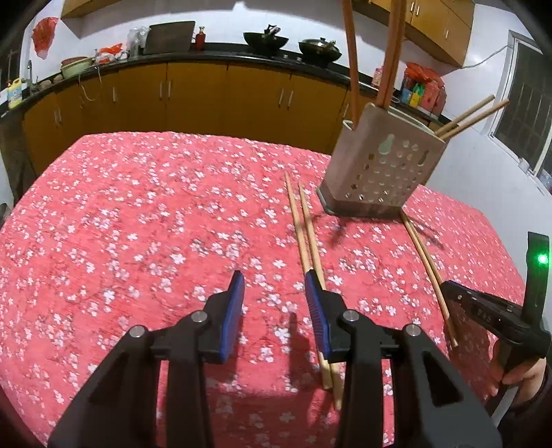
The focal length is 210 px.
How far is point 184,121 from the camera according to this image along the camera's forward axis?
1170 millimetres

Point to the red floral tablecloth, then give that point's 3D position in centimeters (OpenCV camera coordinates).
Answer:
[137, 224], at (-14.1, 0.0, 18.4)

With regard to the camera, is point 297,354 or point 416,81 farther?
point 416,81

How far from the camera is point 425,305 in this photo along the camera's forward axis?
0.610 feet

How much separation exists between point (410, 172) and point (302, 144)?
1267mm

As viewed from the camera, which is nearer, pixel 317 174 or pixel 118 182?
pixel 118 182

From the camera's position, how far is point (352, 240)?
23.6 cm

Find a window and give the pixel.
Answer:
(528, 107)

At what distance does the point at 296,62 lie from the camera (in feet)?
3.52

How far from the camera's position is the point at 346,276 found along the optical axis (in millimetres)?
197

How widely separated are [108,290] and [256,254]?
0.14m

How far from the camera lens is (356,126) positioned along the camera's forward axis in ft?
0.62

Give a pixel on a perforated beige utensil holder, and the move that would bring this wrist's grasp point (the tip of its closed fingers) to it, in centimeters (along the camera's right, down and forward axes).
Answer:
[383, 165], offset (12.2, -10.2, 8.0)

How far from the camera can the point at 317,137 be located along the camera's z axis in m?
1.36

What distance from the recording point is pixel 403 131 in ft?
0.57

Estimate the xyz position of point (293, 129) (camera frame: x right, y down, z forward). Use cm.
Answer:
(11.7, -63.2, 130.1)

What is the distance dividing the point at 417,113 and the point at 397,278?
1663 mm

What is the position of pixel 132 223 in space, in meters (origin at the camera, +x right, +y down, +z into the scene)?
(-0.147, -0.002, 0.184)

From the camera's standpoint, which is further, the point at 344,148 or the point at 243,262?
the point at 344,148

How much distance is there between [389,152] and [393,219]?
0.426 feet
